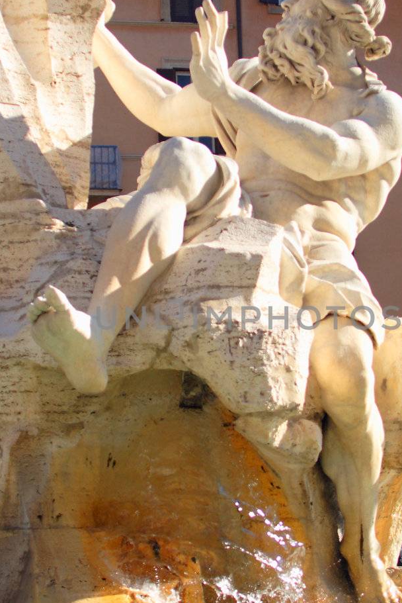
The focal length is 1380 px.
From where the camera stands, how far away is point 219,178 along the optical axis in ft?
17.8

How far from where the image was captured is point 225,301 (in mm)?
4941

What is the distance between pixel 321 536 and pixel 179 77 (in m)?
17.6

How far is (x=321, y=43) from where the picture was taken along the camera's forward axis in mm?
6032

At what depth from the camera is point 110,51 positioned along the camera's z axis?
21.8ft

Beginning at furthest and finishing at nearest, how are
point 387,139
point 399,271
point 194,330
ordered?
1. point 399,271
2. point 387,139
3. point 194,330

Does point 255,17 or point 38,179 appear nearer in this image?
point 38,179

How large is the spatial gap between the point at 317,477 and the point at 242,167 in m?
1.40

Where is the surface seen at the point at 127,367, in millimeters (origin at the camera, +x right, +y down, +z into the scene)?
(-265, 238, 4994)

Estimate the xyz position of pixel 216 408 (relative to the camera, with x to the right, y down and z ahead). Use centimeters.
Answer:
(6, 42, 538)

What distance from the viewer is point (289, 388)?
16.1 ft

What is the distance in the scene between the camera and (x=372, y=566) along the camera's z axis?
17.8 feet

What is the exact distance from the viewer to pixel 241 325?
4.86 meters

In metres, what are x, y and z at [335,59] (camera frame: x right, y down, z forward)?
(0.59, -1.06, 6.06)

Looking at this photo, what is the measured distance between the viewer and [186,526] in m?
5.48

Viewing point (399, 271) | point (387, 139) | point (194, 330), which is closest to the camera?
point (194, 330)

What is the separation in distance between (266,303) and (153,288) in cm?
42

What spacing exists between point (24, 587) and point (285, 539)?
105cm

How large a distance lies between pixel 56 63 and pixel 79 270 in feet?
4.78

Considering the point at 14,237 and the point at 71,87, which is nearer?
the point at 14,237

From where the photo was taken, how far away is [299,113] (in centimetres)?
609

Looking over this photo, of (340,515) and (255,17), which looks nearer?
(340,515)

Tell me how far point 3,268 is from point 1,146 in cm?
48
